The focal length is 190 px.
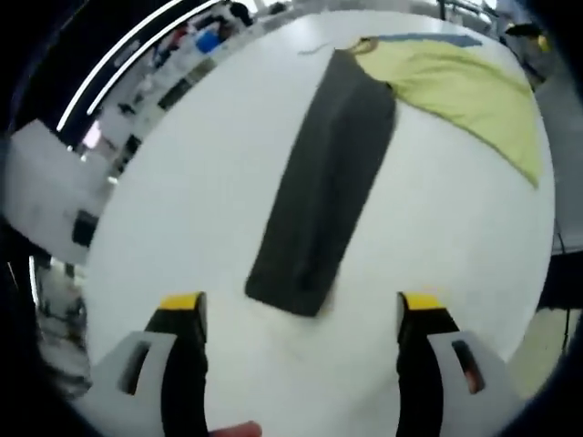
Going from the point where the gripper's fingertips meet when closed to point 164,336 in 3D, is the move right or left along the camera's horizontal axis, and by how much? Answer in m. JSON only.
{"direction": "left", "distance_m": 0.054}

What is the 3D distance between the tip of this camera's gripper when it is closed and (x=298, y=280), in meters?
0.043

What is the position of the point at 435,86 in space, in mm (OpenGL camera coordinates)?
(218, 203, -201)

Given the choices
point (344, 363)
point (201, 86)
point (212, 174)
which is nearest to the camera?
point (344, 363)

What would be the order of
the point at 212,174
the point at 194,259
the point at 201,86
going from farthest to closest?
the point at 201,86 → the point at 212,174 → the point at 194,259

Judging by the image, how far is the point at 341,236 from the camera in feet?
0.566

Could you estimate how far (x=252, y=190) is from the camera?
0.236 metres

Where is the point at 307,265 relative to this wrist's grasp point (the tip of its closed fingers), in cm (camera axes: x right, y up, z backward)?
(1.0, 0.3, -4.6)

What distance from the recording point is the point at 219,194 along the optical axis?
25.6cm

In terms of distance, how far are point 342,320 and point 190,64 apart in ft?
8.119

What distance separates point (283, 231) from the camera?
7.58 inches

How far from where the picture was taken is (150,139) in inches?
22.66

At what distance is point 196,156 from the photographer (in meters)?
0.332

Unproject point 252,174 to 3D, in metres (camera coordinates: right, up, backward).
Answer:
(-0.062, 0.051, -0.248)

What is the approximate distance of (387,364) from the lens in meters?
0.111

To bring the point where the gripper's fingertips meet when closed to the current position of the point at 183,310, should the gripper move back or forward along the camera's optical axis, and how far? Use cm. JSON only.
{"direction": "back", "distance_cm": 4.7}

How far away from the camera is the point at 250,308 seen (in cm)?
17.5

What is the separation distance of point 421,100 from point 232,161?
0.293 metres

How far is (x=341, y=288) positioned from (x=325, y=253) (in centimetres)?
3.4

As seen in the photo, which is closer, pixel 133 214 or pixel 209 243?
pixel 209 243

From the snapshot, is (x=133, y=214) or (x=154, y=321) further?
(x=133, y=214)

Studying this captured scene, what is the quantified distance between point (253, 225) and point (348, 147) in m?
0.140

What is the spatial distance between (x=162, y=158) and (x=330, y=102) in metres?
0.444

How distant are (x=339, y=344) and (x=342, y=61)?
444 mm

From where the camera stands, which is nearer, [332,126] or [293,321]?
[293,321]

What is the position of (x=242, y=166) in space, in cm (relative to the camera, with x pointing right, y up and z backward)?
(-8.1, 6.6, -26.3)

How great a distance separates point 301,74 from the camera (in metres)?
0.330
